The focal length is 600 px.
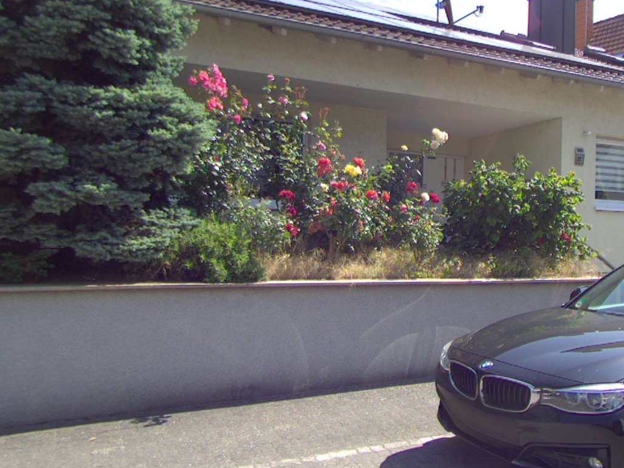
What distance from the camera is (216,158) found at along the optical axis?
679cm

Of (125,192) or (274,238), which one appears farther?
(274,238)

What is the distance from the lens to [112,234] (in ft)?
18.1

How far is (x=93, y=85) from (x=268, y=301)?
7.76 ft

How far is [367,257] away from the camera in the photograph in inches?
279

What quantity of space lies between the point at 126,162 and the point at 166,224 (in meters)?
0.81

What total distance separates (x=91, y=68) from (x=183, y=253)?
1678 mm

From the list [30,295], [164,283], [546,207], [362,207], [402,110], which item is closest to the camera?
[30,295]

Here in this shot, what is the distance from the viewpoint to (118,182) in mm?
5284

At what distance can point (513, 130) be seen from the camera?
1135 cm

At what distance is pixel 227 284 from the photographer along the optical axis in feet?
18.2

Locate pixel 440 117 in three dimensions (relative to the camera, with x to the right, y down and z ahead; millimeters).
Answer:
(2382, -2055, 10900)

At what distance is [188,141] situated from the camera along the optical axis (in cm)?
516

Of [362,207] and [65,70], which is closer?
[65,70]

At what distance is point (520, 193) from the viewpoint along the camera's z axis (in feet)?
25.5

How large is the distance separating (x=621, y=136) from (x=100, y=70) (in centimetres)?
961

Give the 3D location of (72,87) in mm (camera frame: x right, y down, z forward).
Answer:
(-1898, -1123, 5059)

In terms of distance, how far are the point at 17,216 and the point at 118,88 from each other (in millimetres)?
1262

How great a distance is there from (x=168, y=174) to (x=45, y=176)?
1.45 meters

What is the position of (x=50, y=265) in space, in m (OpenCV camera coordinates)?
(-2.57, 0.30, 6.29)

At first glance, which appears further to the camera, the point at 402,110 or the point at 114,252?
the point at 402,110

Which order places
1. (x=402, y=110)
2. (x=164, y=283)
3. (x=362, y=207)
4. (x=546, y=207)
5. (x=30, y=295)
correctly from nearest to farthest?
(x=30, y=295)
(x=164, y=283)
(x=362, y=207)
(x=546, y=207)
(x=402, y=110)

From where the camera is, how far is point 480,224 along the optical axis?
779cm
